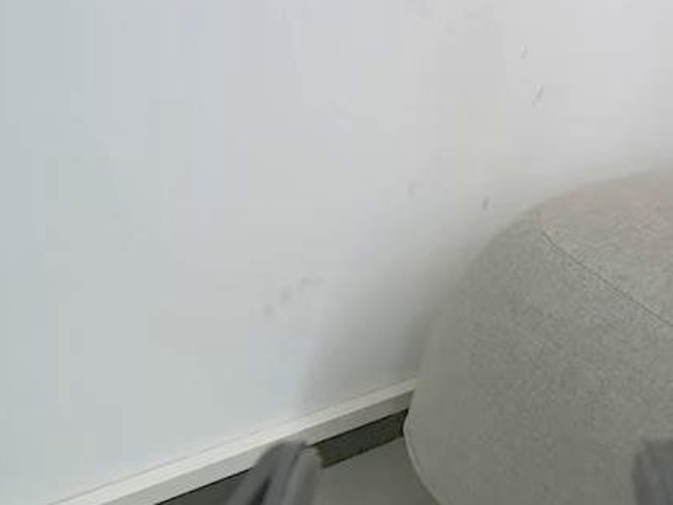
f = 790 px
### Which has the lower depth value, the spot at pixel x=8, y=153 or the spot at pixel x=276, y=348?
A) the spot at pixel x=8, y=153
B) the spot at pixel x=276, y=348
A

### is the spot at pixel x=233, y=343 further away than 40 centimetres from cam
A) No
B) Yes
B

### How far is the spot at pixel x=438, y=425 from the spot at pixel x=93, y=504?
A) 25.9 centimetres
B) 41.4 centimetres
A

